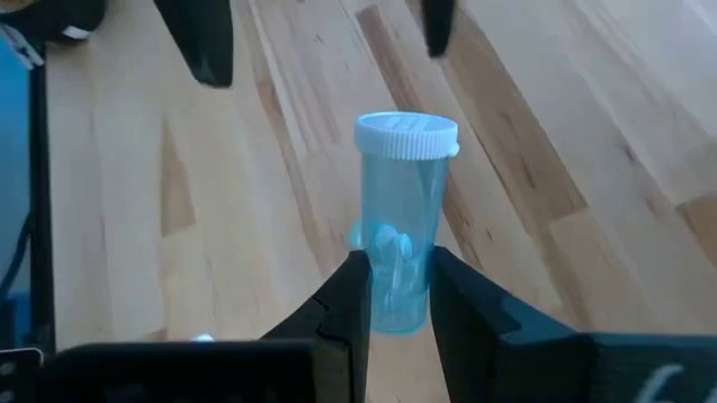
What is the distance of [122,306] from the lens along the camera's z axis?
284 mm

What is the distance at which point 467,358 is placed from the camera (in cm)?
7.0

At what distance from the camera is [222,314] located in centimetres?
26.5

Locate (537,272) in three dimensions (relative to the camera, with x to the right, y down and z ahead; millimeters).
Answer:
(114, 46, 229)

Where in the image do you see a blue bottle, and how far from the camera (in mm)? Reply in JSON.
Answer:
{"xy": [402, 213], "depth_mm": 95}

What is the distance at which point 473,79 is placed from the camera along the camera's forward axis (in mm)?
279

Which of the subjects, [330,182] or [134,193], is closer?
[330,182]

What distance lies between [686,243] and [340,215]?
220 millimetres

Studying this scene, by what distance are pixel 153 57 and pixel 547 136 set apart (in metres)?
0.363

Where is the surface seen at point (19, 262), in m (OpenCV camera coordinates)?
(-0.285, 0.052, 0.310)

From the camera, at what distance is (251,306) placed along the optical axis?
262 mm

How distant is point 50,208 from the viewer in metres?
0.329

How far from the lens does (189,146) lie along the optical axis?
0.317 meters

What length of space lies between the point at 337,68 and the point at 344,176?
0.099m

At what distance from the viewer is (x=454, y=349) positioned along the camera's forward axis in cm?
7.8

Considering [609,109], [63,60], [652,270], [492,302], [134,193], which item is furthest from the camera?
[63,60]

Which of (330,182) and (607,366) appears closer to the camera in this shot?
(607,366)

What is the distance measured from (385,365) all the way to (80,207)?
0.964ft
